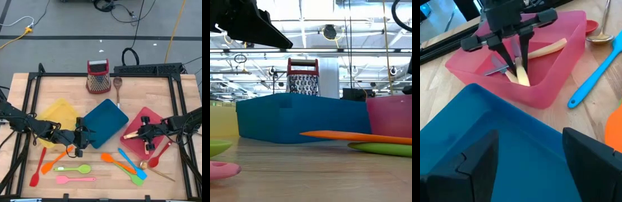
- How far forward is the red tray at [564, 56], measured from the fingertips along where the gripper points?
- 19.4 centimeters
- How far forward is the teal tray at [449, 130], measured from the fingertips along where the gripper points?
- 18.8 centimeters
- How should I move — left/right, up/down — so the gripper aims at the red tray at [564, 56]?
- right: 7.0 centimeters and up: 2.7 centimeters
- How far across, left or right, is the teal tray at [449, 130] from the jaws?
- left: 12.2 centimeters
